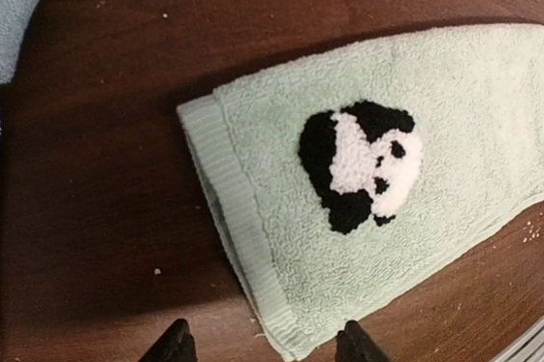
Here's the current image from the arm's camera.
Please report the up or down distance, in the wrist camera image, between the gripper's pointing line and the towel at x=358, y=164.
Up: 3.4 cm.
By how much, and which way, is the towel at x=358, y=164 off to the side of the gripper?
Right: 3.9 cm.
Give the along-axis distance from the fingertip plane to the towel at x=358, y=164.
5.9 cm.
